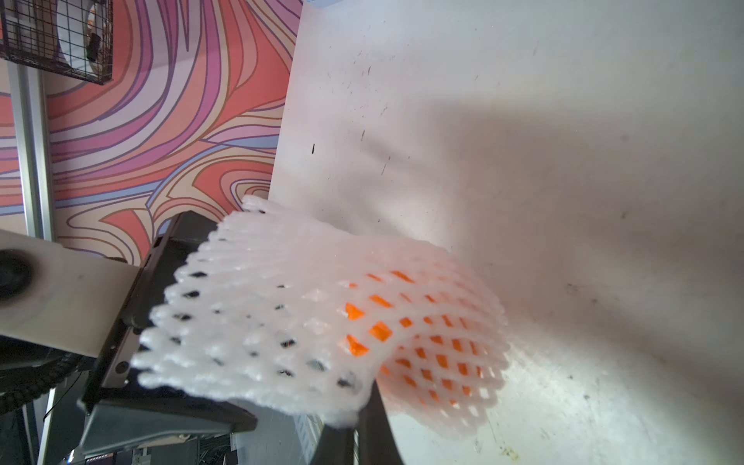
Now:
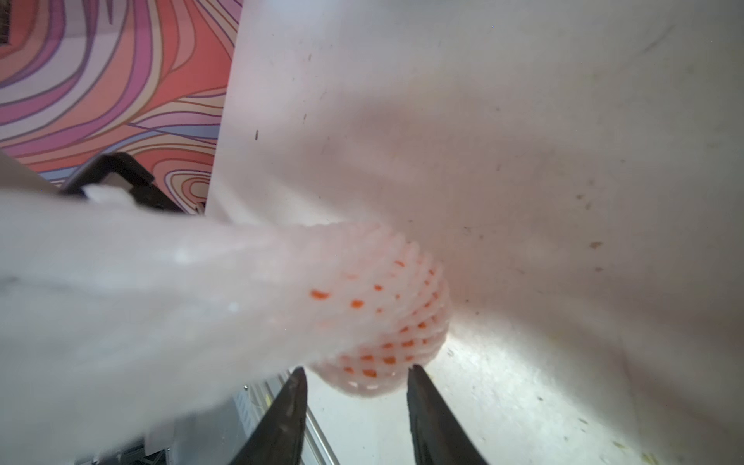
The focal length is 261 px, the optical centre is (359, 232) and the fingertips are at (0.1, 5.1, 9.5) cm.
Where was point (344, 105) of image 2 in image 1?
[407, 123]
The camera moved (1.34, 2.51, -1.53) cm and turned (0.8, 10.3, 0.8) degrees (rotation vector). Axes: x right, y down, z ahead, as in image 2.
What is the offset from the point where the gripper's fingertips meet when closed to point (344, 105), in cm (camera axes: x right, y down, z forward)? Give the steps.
Same point in image 1: (407, 123)
Lens distortion: small, but non-square pixels can throw off triangulation
Depth ≈ 24.0 cm
Right of the camera ≈ -1.4 cm
Down from the camera ≈ -10.8 cm
Offset = (right, down, depth) - fingertips = (-1.4, -10.8, 24.0) - (0.1, 5.1, 9.5) = (-1.5, -15.9, 14.5) cm
Between the fingers? no
